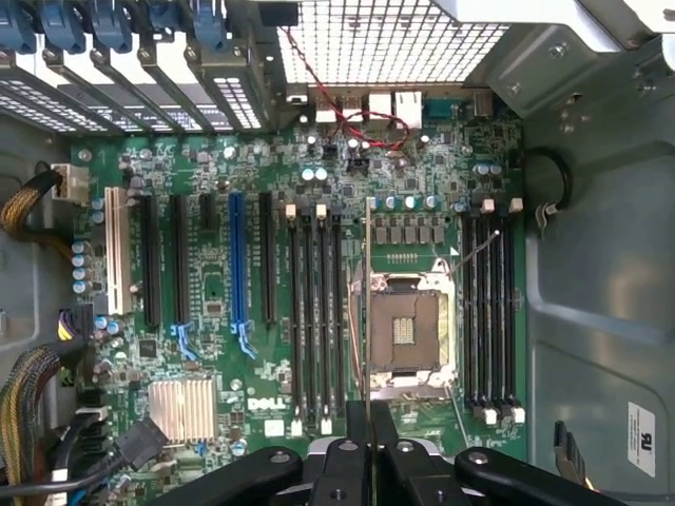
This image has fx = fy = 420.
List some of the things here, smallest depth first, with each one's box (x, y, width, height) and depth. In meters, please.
1. blue plastic latch: [192, 0, 37, 52], 0.170 m
2. blue plastic latch: [40, 0, 46, 54], 0.170 m
3. blue plastic latch: [90, 0, 43, 54], 0.171 m
4. yellow black cable bundle: [0, 161, 73, 99], 0.224 m
5. white PCI slot: [104, 188, 28, 126], 0.280 m
6. blue expansion slot: [229, 193, 28, 165], 0.285 m
7. thin red wire: [282, 28, 128, 123], 0.288 m
8. black RAM slot: [138, 196, 23, 131], 0.290 m
9. black RAM slot: [169, 195, 21, 129], 0.291 m
10. black RAM slot: [258, 192, 19, 136], 0.294 m
11. green computer motherboard: [71, 101, 455, 403], 0.298 m
12. black RAM slot: [288, 220, 15, 197], 0.298 m
13. black RAM slot: [317, 219, 13, 191], 0.298 m
14. black RAM slot: [331, 209, 15, 207], 0.298 m
15. black RAM slot: [502, 218, 14, 183], 0.301 m
16. black RAM slot: [489, 218, 15, 186], 0.302 m
17. black RAM slot: [461, 215, 16, 190], 0.302 m

